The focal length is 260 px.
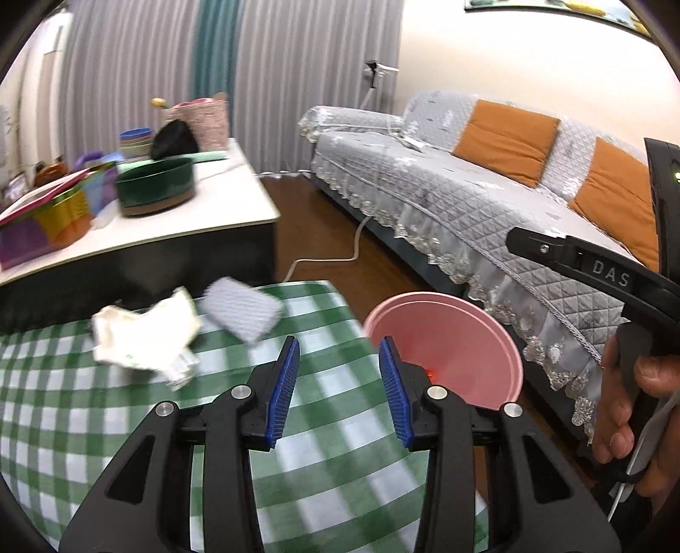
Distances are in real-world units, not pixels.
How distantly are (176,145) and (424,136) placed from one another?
1.490m

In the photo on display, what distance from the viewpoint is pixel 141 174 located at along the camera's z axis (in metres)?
0.318

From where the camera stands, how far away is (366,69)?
1.684 m

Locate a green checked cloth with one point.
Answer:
[127,425]

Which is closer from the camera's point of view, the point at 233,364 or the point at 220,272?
the point at 233,364

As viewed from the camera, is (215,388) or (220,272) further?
(220,272)

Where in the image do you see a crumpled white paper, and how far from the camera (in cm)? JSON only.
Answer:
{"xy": [142, 336], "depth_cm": 21.7}

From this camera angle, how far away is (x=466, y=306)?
413 mm

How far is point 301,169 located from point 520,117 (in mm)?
1720

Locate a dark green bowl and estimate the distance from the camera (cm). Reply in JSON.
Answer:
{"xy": [154, 185], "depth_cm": 27.5}

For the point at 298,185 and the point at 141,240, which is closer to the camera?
the point at 141,240

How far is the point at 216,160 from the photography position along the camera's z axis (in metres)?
0.603

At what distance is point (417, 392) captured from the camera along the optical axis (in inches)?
3.14

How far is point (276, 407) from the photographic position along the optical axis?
0.247 ft

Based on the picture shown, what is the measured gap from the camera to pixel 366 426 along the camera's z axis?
0.668 feet

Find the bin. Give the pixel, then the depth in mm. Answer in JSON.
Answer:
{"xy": [443, 340], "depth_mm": 456}

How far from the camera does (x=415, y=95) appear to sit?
151.4 centimetres

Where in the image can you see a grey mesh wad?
(242,312)

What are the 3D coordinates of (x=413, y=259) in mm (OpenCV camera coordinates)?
(252, -62, 879)

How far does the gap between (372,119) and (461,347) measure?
1.636 meters

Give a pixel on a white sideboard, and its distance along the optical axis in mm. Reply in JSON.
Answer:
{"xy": [141, 229], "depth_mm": 256}

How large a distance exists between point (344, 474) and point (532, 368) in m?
0.599

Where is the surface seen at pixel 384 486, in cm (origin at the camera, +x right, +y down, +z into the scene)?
(3.5, 16.6, 15.7)
